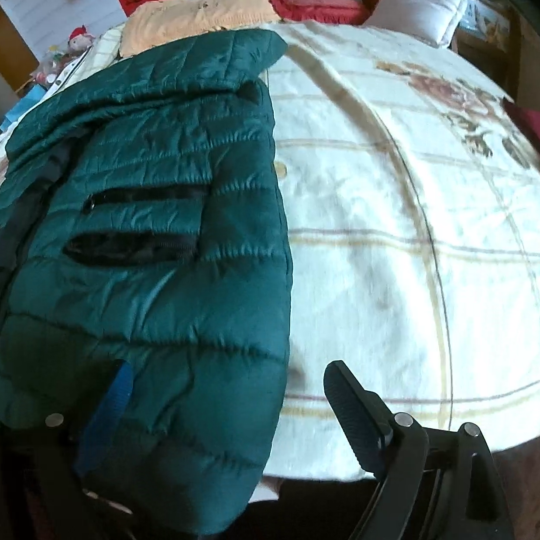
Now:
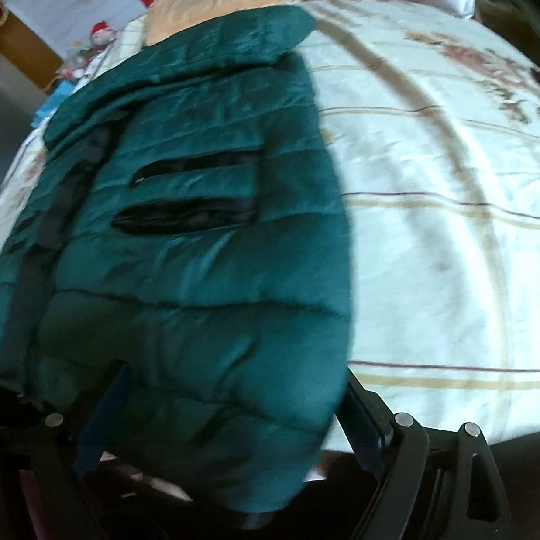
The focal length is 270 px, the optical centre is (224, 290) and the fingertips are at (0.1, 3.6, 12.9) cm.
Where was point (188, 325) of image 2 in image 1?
[132, 360]
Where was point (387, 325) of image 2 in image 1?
[326, 359]
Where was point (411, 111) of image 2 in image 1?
[368, 145]
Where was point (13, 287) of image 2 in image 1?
out of view
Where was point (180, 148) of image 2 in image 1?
[134, 175]
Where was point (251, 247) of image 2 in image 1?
[192, 287]
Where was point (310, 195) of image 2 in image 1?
[253, 236]
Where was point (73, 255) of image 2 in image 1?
[26, 278]
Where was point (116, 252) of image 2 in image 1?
[66, 280]
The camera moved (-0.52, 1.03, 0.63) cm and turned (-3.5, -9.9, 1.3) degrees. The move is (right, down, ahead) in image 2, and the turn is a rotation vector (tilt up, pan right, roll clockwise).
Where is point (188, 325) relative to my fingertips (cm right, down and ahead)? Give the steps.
Match in image 1: (132, 360)
Lens distortion: too large to triangulate
Estimated depth ≈ 11.8 cm
Right of the camera = (x − centre x) × depth / focal length = (188 − 224) × 11.8 / 270 = -1.6 cm
Down from the camera = (y − centre y) × depth / focal length = (325 − 290) × 11.8 / 270 = 1.5 cm
From the fingertips = (right, down, depth) − fingertips = (-1.6, 1.5, 11.8) − (0.1, 3.6, 12.9) = (-1.7, -2.1, -1.1) cm
Between the fingers? no
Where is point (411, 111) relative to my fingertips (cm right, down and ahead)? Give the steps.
Match in image 1: (368, 145)
Lens distortion: too large to triangulate
Estimated depth ≈ 13.7 cm
Right of the camera ≈ 14.6 cm
Down from the camera ≈ -14.1 cm
From the fingertips = (right, down, depth) − fingertips = (14.6, -14.1, 13.7) − (0.1, 3.6, 12.9) = (14.5, -17.7, 0.8) cm
Between the fingers? no
